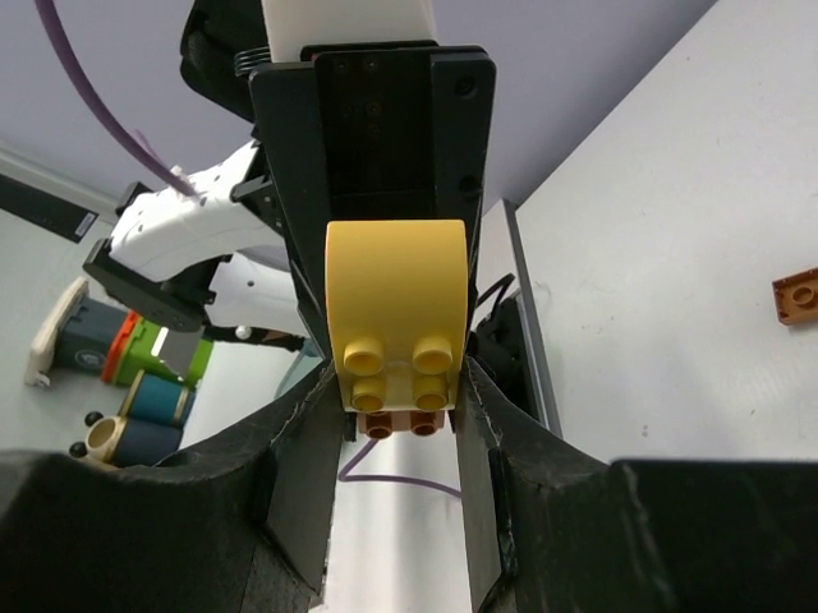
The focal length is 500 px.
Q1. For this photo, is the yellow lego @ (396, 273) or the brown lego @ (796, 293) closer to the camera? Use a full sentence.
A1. Comparing how far the yellow lego @ (396, 273) and the brown lego @ (796, 293) are from the camera, the nearer is the yellow lego.

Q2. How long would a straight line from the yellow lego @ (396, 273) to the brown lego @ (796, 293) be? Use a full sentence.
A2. The 3D distance between the yellow lego @ (396, 273) and the brown lego @ (796, 293) comes to 0.335 meters.

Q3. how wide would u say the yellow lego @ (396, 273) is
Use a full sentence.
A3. The span of the yellow lego @ (396, 273) from edge to edge is 0.032 meters.

